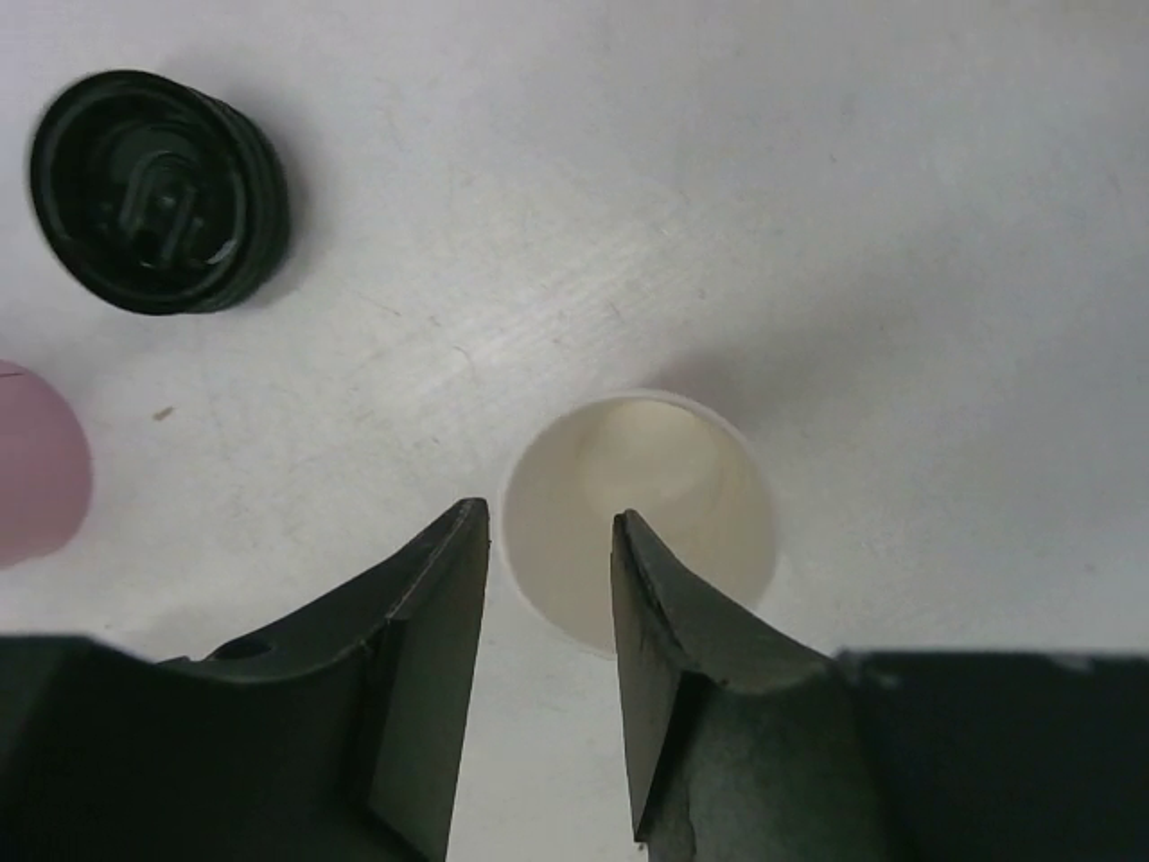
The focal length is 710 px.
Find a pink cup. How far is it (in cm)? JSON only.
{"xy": [45, 458], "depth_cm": 32.7}
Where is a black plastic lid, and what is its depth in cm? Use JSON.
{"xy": [157, 184], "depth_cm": 28.8}
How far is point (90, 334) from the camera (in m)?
0.337
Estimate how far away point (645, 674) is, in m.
0.087
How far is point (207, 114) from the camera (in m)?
0.264
